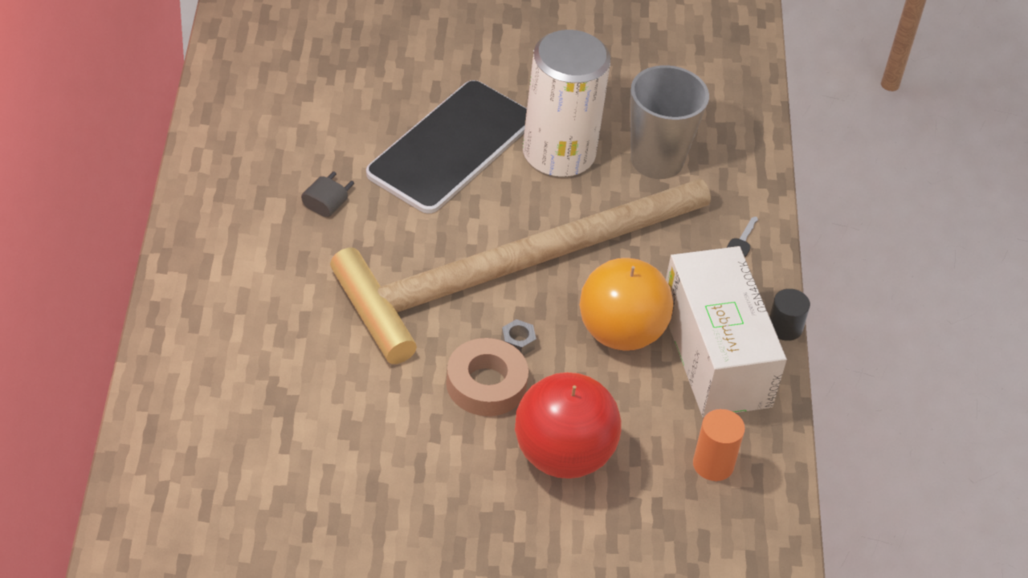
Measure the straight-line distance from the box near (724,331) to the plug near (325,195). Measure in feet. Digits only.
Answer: 1.2
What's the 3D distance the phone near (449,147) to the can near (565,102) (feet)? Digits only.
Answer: 0.4
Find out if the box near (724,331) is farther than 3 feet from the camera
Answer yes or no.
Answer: Yes
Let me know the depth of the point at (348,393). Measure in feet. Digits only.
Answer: 5.0
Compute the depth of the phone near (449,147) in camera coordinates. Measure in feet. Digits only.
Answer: 5.6
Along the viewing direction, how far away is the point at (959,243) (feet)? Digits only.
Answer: 8.6
